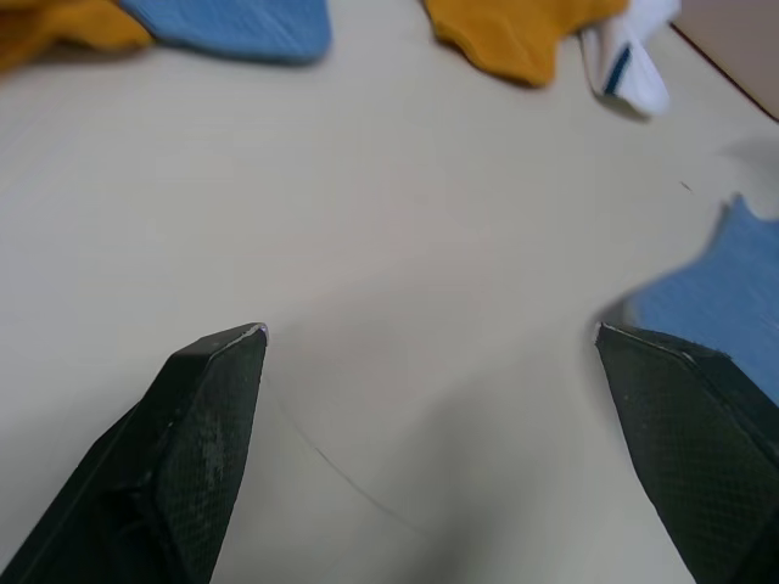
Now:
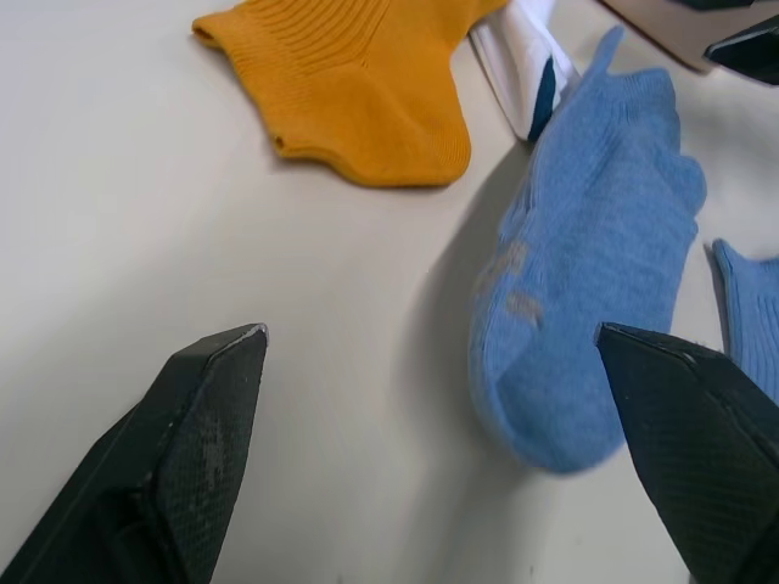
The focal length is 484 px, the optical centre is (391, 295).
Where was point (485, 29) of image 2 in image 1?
[591, 32]
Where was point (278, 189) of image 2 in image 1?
[427, 59]
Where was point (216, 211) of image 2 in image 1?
[391, 55]
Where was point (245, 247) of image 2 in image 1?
[400, 75]
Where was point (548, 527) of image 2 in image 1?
[529, 259]
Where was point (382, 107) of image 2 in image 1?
[503, 39]
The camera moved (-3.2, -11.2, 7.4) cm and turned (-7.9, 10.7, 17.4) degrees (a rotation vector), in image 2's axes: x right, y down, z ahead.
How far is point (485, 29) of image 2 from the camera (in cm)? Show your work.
Match in image 1: (591, 32)
Lens distortion: small
With the camera's turn undone = (591, 32) rotated by (7.9, -10.7, -17.4) degrees = (406, -85)
Parallax in y = -85 - 29 = -114 px
Pixels from centre = -85 - 295 = -380 px
Depth = (focal length * move down - pixels from centre * move ahead) / parallax = (484 * (-11.2) - (-380) * 7.4) / (-114) = (-5420.8 - (-2812)) / (-114) = -2608.8 / (-114) = 22.9 cm
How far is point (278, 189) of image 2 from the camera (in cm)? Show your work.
Match in image 1: (427, 59)
Lens distortion: small
With the camera's turn undone = (427, 59) rotated by (7.9, -10.7, -17.4) degrees = (246, -20)
Parallax in y = -20 - 189 = -209 px
Pixels from centre = -20 - 295 = -315 px
Depth = (focal length * move down - pixels from centre * move ahead) / parallax = (484 * (-11.2) - (-315) * 7.4) / (-209) = (-5420.8 - (-2331)) / (-209) = -3089.8 / (-209) = 14.8 cm
